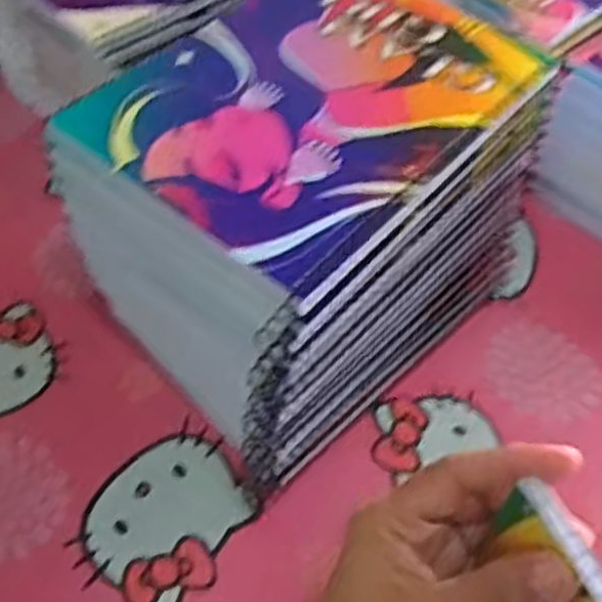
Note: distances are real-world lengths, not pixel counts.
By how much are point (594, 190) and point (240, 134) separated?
0.939ft

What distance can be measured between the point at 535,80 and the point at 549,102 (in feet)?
0.396

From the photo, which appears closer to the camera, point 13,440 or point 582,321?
point 13,440

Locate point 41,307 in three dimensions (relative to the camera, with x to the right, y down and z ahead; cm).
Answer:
(-15.5, 0.1, 49.7)

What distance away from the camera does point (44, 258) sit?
1.681 feet

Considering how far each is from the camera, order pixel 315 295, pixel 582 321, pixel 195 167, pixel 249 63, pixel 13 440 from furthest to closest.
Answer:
pixel 582 321, pixel 13 440, pixel 249 63, pixel 195 167, pixel 315 295

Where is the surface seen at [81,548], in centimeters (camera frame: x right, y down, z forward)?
(-10.5, 11.6, 42.0)

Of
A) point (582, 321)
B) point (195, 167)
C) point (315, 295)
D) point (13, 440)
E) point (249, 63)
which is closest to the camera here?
point (315, 295)

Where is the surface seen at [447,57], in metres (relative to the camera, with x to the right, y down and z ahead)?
(0.072, -0.120, 0.382)

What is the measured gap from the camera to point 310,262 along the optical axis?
1.001 feet

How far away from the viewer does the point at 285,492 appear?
432 millimetres

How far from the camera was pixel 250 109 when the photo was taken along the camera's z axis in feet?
1.166

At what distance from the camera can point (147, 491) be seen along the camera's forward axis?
438 millimetres

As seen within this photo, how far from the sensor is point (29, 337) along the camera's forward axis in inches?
19.20

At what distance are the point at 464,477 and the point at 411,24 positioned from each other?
0.227 m

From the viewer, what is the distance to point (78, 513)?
43.0 centimetres

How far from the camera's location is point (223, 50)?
377mm

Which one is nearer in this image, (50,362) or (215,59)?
(215,59)

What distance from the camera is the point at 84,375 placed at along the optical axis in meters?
0.477

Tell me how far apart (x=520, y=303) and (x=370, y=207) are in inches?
8.68

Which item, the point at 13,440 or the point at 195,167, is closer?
the point at 195,167

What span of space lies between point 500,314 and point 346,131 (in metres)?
0.204

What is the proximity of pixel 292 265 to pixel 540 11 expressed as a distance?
1.012ft
